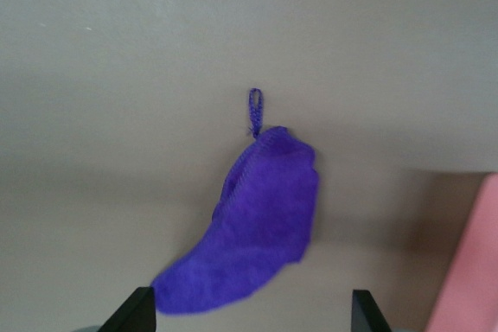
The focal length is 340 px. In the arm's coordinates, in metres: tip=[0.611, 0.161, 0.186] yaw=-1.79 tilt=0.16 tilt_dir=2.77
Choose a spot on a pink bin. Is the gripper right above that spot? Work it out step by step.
Pink bin: at (494, 304)
Where the gripper would land: (268, 199)
Gap right in the picture ≈ 0.195 m
Gap up in the picture ≈ -0.086 m
Picture right, in the arm's axes = (cos(yaw), sin(yaw)) = (cos(-1.79), sin(-1.79)) = (-0.217, -0.976)
Picture up, in the arm's axes = (-sin(yaw), cos(yaw)) = (0.976, -0.217)
Move = gap right × picture right + gap up × picture up = 0.195 × (-0.217, -0.976) + (-0.086) × (0.976, -0.217) = (-0.126, -0.172) m
Goal = tip + move = (0.611, 0.161) + (-0.126, -0.172) = (0.485, -0.011) m
Length of the move = √((-0.126)² + (-0.172)²) = 0.213 m
Lined up (within 0.02 m)? 0.213 ≥ 0.02, so no
